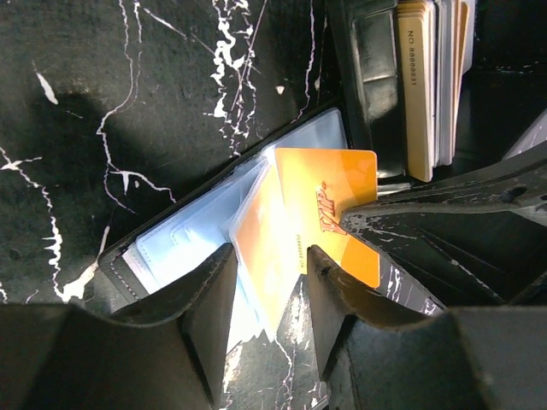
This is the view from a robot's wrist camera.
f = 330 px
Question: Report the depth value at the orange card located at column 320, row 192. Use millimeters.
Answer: Around 173 mm.

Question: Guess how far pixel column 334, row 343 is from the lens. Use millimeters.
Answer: Around 83 mm.

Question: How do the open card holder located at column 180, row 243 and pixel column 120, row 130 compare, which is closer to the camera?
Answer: Pixel column 120, row 130.

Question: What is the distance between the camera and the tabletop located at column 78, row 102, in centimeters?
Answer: Around 11.9 cm.

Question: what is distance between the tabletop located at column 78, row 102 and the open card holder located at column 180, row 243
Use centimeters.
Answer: Around 6.9 cm.

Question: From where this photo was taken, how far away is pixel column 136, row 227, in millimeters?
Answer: Around 148 mm.

